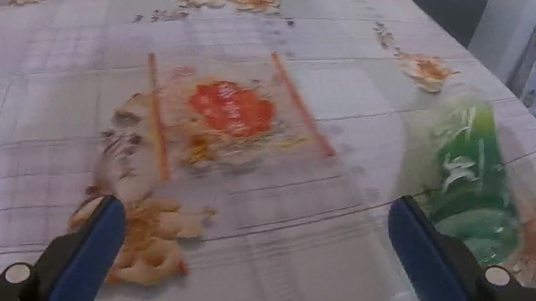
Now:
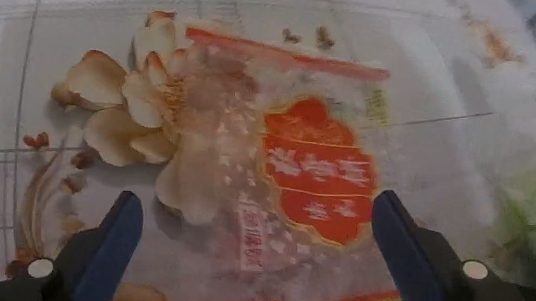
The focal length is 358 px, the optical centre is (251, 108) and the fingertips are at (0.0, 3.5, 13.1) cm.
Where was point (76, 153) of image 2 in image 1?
[130, 138]
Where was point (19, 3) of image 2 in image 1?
[89, 73]
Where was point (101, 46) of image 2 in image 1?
[141, 91]
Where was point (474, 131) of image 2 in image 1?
[400, 121]
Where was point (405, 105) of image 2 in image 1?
[337, 110]
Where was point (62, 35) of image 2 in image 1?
[118, 87]
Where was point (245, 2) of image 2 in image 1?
[226, 65]
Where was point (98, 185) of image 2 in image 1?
[144, 151]
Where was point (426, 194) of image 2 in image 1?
[353, 156]
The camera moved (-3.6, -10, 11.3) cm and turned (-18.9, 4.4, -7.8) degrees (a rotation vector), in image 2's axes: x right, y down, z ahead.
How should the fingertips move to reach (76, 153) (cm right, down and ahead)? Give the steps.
Same point in image 1: (130, 138)
Lens distortion: noticeable, but triangulation still works here
Without the rotation = (130, 138) rotated by (18.9, -4.4, 7.8) degrees = (99, -3)
Parallax in y = -3 - 153 = -156 px
Pixels from centre = -3 - 108 = -111 px
Depth = (focal length × move down - pixels from centre × move ahead) / parallax = (358 × (-10) - (-111) × 11.3) / (-156) = (-3580 - (-1254.3)) / (-156) = -2325.7 / (-156) = 14.9 cm
Right of the camera ≈ -8.0 cm
Down from the camera ≈ 2.1 cm
Offset = (right, down, depth) - fingertips = (-8.0, 2.1, 14.9) - (0.0, 3.5, 13.1) = (-8.0, -1.4, 1.8) cm
If I closed now, would that point be between the fingertips? no
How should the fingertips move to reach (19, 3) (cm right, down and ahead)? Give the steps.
Same point in image 1: (89, 73)
Lens distortion: too large to triangulate
Depth by eye ≈ 17.3 cm
Right of the camera ≈ -13.7 cm
Down from the camera ≈ -6.2 cm
Offset = (right, down, depth) - fingertips = (-13.7, -6.2, 17.3) - (0.0, 3.5, 13.1) = (-13.7, -9.7, 4.2) cm
If I closed now, would that point be between the fingertips? no
